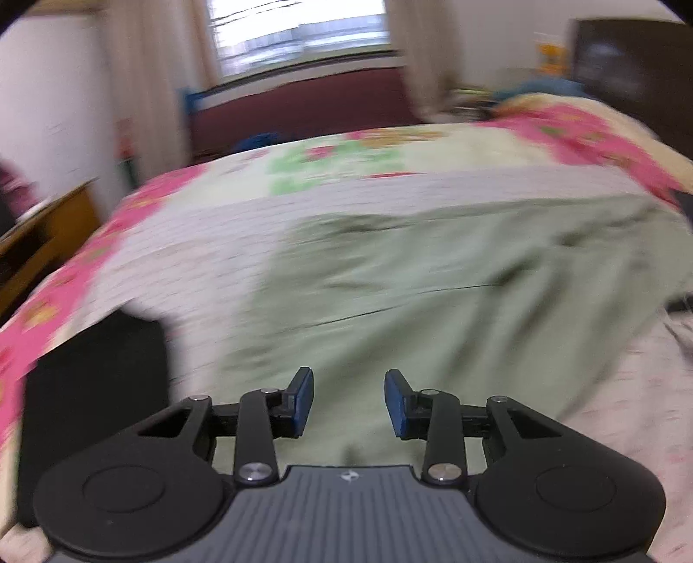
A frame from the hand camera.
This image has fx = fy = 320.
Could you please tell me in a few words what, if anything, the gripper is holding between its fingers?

Nothing between the fingers

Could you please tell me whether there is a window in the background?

Yes, there is a window in the background.

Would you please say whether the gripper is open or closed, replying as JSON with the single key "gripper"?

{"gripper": "open"}

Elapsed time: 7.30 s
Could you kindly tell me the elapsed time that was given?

7.30 s

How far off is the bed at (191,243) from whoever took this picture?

Roughly 481 mm.

